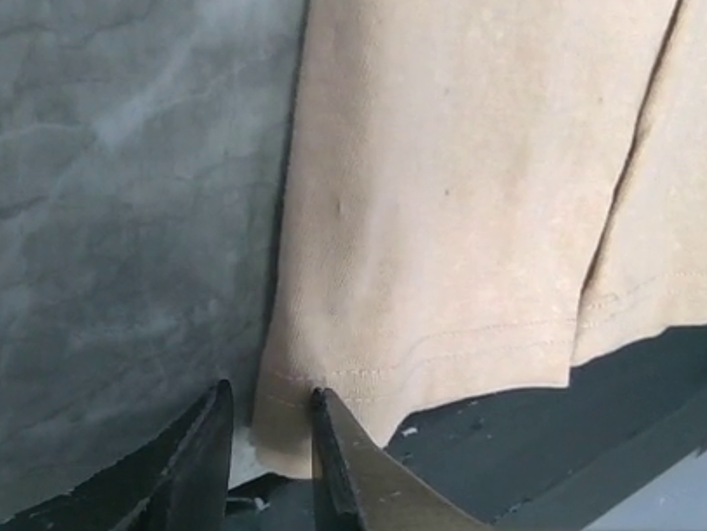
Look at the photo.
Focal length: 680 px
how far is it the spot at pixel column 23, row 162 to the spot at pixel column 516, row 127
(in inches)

~4.4 inches

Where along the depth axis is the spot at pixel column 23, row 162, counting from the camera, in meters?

Estimated at 0.102 meters.

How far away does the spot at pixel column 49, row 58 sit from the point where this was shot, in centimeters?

About 9.9 centimeters.

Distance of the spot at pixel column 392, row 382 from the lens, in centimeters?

Estimated at 17.2 centimeters.

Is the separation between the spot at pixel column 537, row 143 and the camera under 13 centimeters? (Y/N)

N

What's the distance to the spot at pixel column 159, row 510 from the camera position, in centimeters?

Depth: 8.0 centimeters.

